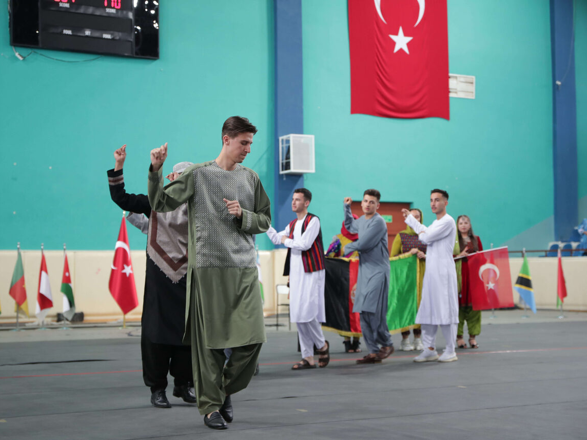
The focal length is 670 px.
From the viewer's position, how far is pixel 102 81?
446 inches

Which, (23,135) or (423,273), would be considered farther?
(23,135)

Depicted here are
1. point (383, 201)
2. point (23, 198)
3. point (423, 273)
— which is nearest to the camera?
point (423, 273)

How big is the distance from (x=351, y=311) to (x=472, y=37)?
369 inches

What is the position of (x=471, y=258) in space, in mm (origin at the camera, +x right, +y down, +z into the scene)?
(2091, 454, 7804)

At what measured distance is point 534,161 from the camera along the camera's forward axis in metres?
14.9

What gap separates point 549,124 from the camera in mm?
15088

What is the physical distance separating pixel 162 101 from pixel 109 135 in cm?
113

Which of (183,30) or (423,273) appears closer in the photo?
(423,273)

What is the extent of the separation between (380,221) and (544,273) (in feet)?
28.9

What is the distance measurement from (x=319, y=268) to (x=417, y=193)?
811 centimetres

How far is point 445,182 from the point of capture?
14023 mm

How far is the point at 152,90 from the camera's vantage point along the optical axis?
11.7 m

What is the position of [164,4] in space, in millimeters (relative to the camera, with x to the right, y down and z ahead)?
(-2281, -3820, 11854)

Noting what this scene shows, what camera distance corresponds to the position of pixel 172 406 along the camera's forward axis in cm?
415

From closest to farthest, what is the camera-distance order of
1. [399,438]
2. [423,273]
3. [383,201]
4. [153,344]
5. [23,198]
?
1. [399,438]
2. [153,344]
3. [423,273]
4. [23,198]
5. [383,201]

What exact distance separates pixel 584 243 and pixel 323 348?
10.0m

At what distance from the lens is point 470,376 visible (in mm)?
5290

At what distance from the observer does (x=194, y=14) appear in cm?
1211

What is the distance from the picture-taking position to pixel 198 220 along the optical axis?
353 centimetres

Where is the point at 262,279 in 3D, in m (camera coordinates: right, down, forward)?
(-0.54, 1.06, 11.83)

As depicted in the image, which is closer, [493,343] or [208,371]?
[208,371]

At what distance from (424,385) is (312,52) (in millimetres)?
9263
